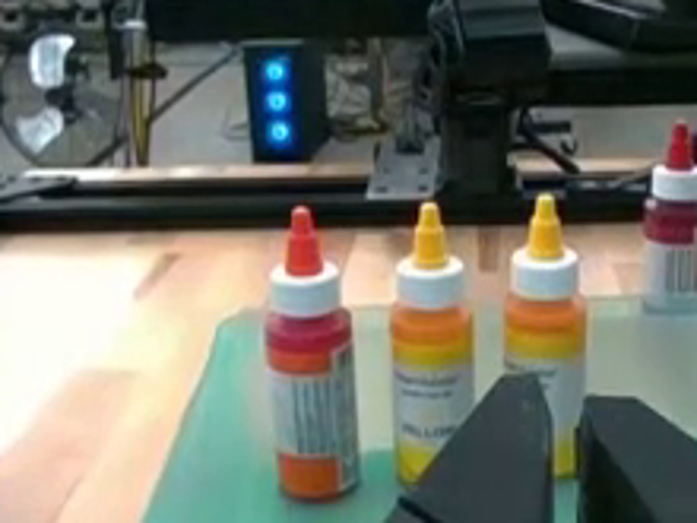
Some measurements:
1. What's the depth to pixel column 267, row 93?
3.447 metres
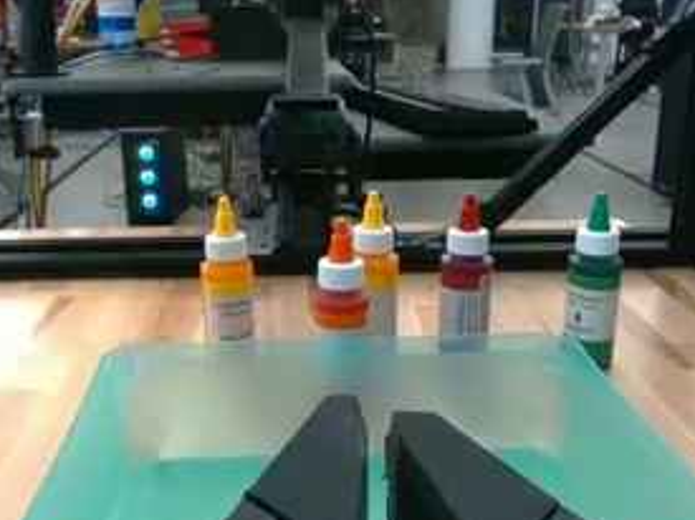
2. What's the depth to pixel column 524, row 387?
0.471 metres
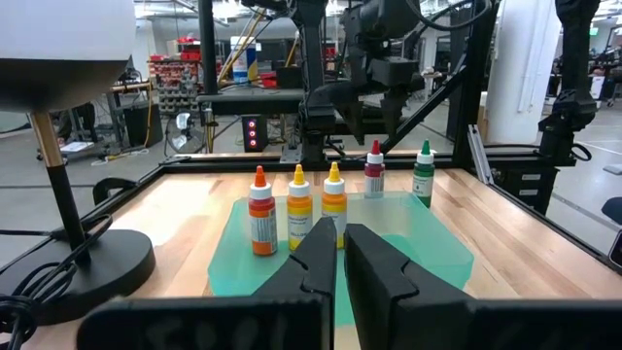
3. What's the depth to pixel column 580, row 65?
0.731 metres
